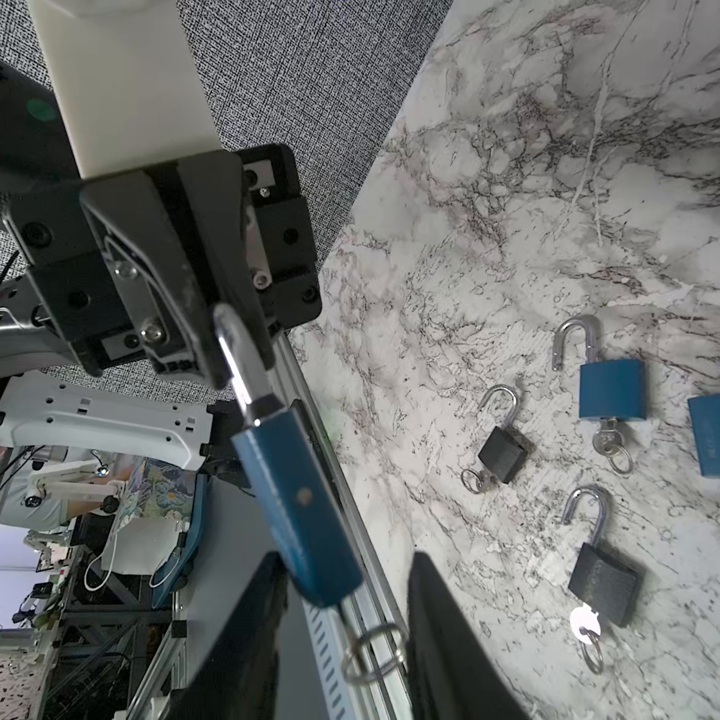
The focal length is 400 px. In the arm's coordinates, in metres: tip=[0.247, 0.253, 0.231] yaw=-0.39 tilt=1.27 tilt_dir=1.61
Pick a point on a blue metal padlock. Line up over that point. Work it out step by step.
Blue metal padlock: pixel (614, 386)
Spot straight below the gripper: (689, 603)
Error right in the image ≈ 0.009 m (as if seen from straight overhead; perspective puts the point's pixel left of the landing spot)
Error up in the image ≈ 0.109 m
Image right, in the arm's axes = (cos(yaw), sin(yaw)) = (cos(-0.39), sin(-0.39)) = (0.925, -0.380)
Image up, in the arm's axes = (-sin(yaw), cos(yaw)) = (0.380, 0.925)
Move = error right × image right + error up × image up = 0.009 × (0.925, -0.380) + 0.109 × (0.380, 0.925) = (0.050, 0.097) m
Goal = tip + move = (0.247, 0.253) + (0.050, 0.097) = (0.297, 0.350) m
Distance to move = √(0.050² + 0.097²) = 0.109 m
Lined up already (within 0.02 m)? 0.109 ≥ 0.02, so no
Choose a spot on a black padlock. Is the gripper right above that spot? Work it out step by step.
Black padlock: pixel (605, 583)
Spot straight below the gripper: (689, 603)
Error right in the image ≈ -0.034 m
Error up in the image ≈ 0.011 m
Image right, in the arm's axes = (cos(yaw), sin(yaw)) = (cos(-0.39), sin(-0.39)) = (0.925, -0.380)
Image up, in the arm's axes = (-sin(yaw), cos(yaw)) = (0.380, 0.925)
Move = error right × image right + error up × image up = -0.034 × (0.925, -0.380) + 0.011 × (0.380, 0.925) = (-0.027, 0.023) m
Goal = tip + move = (0.247, 0.253) + (-0.027, 0.023) = (0.220, 0.276) m
Distance to move = √((-0.027)² + 0.023²) = 0.035 m
Lined up (within 0.02 m)? 0.035 ≥ 0.02, so no
